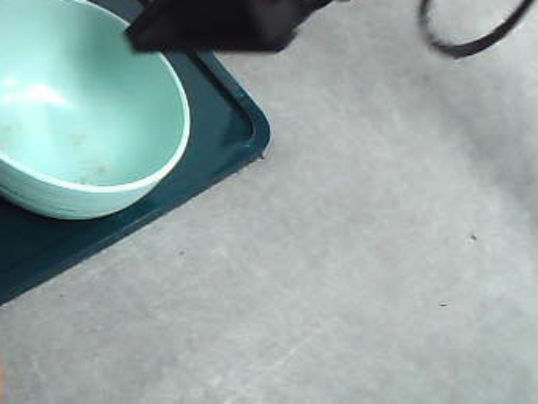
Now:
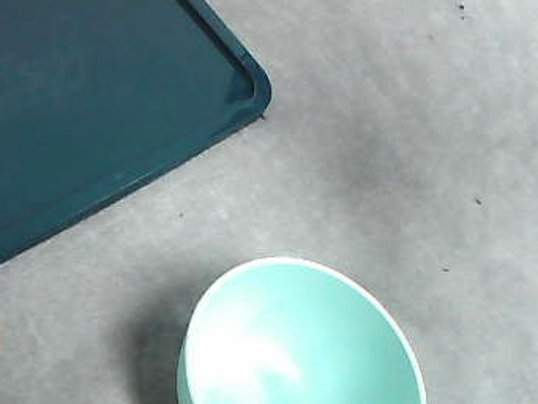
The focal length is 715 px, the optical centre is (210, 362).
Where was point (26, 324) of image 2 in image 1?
[29, 362]
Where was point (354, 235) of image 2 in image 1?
[352, 272]
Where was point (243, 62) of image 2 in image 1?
[242, 103]
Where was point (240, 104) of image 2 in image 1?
[239, 145]
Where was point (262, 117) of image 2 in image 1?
[261, 157]
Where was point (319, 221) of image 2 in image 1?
[317, 258]
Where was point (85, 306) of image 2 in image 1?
[88, 344]
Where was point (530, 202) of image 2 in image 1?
[525, 238]
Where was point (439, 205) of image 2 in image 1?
[435, 242]
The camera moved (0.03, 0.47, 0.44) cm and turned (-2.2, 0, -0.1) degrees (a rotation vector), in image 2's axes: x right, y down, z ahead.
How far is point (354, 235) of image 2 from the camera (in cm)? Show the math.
In image 1: (352, 272)
Lens distortion: small
Without the rotation = (352, 272) rotated by (2.2, 0, 0.1) degrees = (353, 244)
Shift in y = 244 - 235 = 9 px, too small to triangulate
Depth by eye ≈ 43.8 cm
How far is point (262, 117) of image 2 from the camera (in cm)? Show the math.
In image 1: (261, 157)
Lens distortion: small
Without the rotation = (261, 157) rotated by (2.2, 0, 0.1) degrees = (262, 127)
Shift in y = 127 - 117 = 10 px
Pixels from centre = 127 - 362 = -235 px
Depth = (focal length * move down - pixels from centre * move ahead) / shift = (715 * 0.47 - (-235) * 0.44) / 10 = (336.05 - (-103.4)) / 10 = 439.45 / 10 = 43.9 cm
